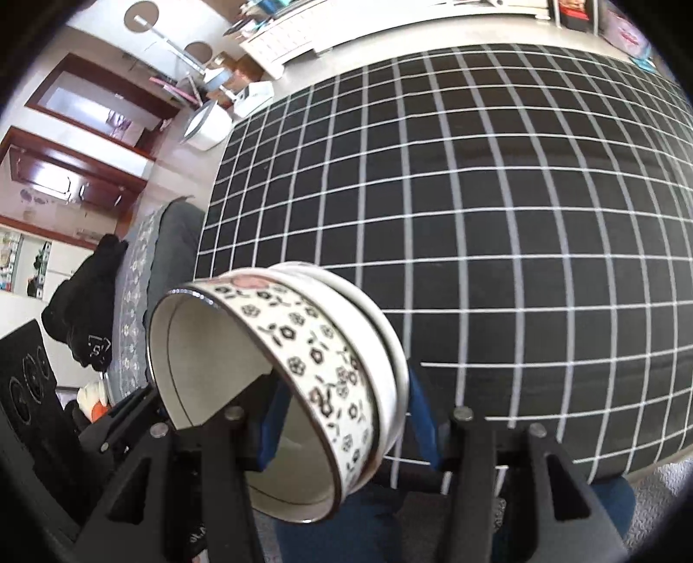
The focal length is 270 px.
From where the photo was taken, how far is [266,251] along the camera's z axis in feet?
1.077

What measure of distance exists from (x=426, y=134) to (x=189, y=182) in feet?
5.704

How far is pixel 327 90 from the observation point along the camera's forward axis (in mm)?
343

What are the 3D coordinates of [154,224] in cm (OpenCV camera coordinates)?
(-53.8, -19.4, 57.7)

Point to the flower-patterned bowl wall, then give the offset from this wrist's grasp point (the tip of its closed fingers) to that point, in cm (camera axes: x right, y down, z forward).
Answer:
(312, 350), offset (-1.1, -2.0, -5.3)

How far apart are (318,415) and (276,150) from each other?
16.04 inches

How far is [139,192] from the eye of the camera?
2048 mm

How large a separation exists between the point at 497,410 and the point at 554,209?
190 millimetres

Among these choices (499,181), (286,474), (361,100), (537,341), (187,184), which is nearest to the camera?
(286,474)

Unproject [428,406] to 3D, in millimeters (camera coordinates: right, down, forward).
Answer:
(28, 39, 83)

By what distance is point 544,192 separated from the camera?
18.8cm

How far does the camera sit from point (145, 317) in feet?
1.690

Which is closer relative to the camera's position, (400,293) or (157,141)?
(400,293)

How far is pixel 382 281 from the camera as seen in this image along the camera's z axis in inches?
9.89

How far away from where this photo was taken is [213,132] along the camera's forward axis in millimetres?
1218

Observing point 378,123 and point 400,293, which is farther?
point 378,123

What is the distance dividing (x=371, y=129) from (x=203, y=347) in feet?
1.009

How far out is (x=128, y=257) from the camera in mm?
638
